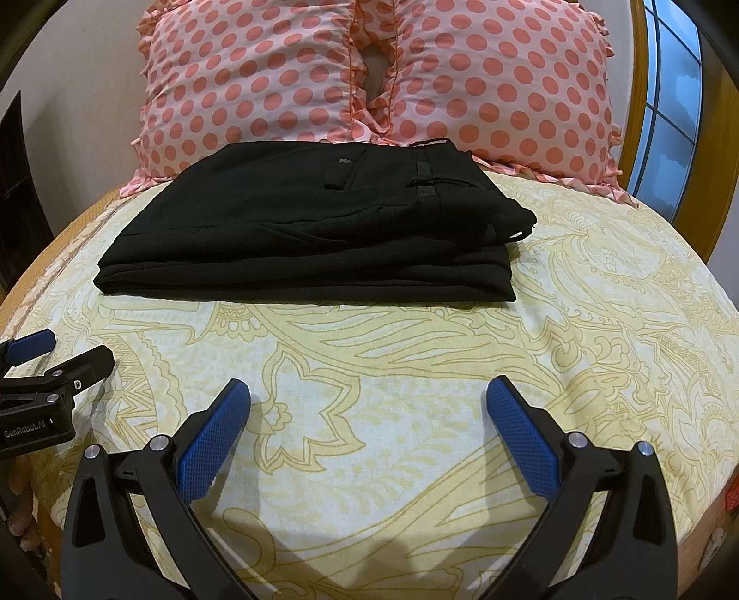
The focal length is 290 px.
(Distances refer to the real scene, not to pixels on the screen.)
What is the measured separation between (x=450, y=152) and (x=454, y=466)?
26.8 centimetres

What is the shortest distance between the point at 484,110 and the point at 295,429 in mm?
391

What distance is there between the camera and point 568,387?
0.105m

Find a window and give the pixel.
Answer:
[670,93]

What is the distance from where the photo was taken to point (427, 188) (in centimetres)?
17.2

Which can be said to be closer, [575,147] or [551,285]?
[551,285]

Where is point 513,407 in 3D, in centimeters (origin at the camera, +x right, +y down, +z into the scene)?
(5.0, 3.7, 8.3)

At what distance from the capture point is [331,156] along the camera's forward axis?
252 mm

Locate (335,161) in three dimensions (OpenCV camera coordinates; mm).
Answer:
(-30, -128, 241)

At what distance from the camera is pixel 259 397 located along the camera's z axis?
10.9cm

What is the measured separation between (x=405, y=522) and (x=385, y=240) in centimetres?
12.6

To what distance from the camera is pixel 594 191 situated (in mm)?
305

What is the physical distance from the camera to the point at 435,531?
69mm

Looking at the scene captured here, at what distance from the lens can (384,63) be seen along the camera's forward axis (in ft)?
1.154

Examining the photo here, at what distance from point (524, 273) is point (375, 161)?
15.8 centimetres

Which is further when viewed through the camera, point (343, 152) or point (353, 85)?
point (353, 85)

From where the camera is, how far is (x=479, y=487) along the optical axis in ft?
0.262

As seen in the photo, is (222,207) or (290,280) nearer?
(290,280)
